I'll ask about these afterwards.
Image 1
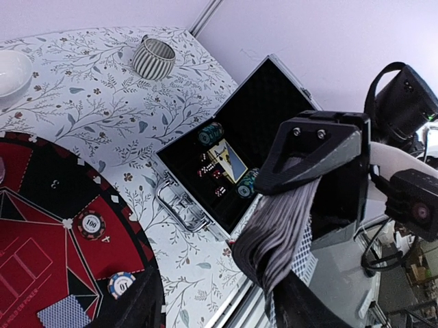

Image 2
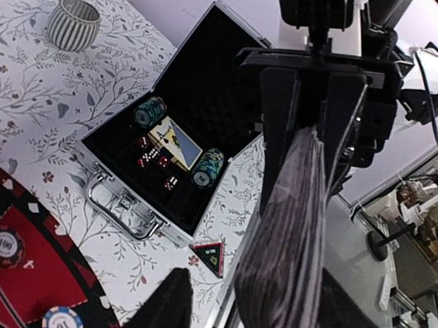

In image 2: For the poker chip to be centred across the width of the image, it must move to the right.
